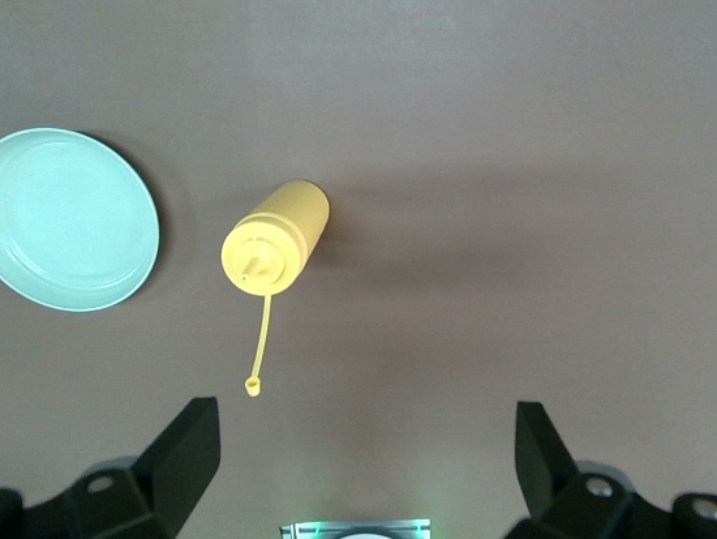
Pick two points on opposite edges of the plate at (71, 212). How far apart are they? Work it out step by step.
Real size: about 19.8 cm
Edge pixels: (72, 132), (72, 311)
Size in the image = 311 - 132 = 179 px
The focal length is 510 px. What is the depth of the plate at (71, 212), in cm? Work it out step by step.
Distance from the camera = focal length * real size / size in the image = 510 * 19.8 / 179 = 56.4 cm
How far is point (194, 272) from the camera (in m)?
0.568
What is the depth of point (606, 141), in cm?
53.0
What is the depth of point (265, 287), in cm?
39.4
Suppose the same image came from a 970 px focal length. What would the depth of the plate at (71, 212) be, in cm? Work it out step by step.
Distance from the camera = focal length * real size / size in the image = 970 * 19.8 / 179 = 107.3 cm
